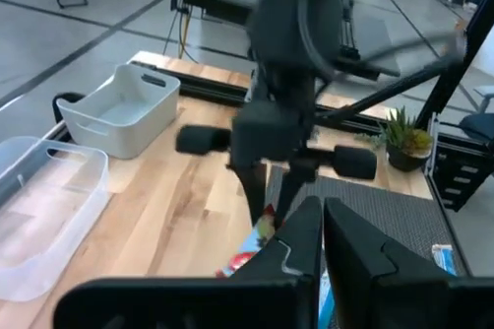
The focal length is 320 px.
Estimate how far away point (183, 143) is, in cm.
29.5
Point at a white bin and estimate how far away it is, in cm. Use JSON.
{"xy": [120, 116], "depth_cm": 65.3}
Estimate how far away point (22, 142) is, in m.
0.459
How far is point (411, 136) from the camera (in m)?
0.705
